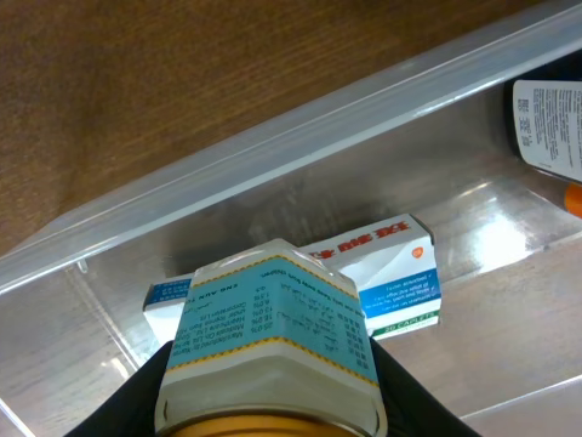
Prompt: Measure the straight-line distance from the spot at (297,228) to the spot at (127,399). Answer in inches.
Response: 5.2

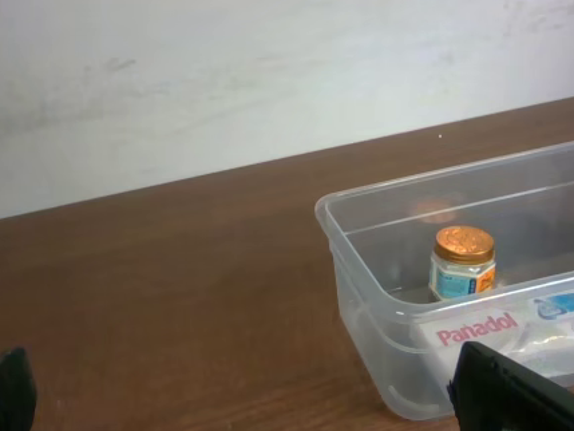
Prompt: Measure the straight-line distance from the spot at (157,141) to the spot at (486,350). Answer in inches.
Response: 21.6

